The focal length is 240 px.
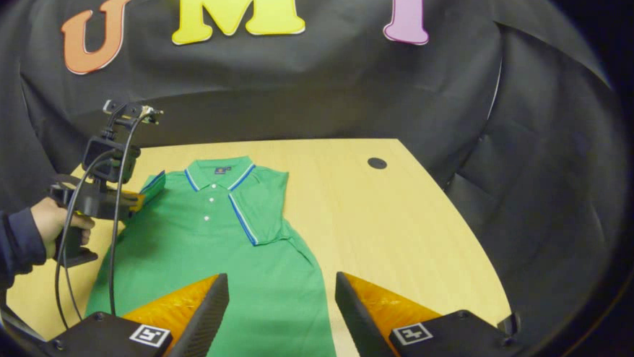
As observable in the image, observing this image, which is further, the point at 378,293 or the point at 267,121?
the point at 267,121

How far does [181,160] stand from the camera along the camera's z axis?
572mm

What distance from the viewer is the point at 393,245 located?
0.397 metres

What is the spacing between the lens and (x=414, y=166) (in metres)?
0.633

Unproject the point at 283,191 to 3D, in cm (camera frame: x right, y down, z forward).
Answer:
(-7.2, 3.3, 49.3)

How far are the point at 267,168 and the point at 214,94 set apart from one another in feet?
0.930

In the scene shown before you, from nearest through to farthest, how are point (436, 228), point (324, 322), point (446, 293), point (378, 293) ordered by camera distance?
point (378, 293) < point (324, 322) < point (446, 293) < point (436, 228)

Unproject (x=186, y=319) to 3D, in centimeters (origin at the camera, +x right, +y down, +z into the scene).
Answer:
(-5.7, 7.7, 7.7)

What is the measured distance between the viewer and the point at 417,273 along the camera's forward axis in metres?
0.345

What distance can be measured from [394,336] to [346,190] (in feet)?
1.499

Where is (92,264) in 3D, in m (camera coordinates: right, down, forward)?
(-0.415, 0.194, 0.249)

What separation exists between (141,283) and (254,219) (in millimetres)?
251

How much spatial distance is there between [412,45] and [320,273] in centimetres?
70.0

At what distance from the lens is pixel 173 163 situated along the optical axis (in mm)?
555

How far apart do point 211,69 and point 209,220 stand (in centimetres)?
44.1

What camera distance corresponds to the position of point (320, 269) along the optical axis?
345 mm

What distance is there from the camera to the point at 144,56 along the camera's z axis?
0.418 metres

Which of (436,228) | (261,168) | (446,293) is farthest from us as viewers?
(261,168)

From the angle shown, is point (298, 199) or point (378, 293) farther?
point (298, 199)

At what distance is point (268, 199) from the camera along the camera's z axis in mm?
469

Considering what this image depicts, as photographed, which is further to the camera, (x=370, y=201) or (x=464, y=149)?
(x=464, y=149)

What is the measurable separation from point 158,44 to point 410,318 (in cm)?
74.8

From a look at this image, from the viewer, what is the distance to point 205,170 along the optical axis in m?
0.543
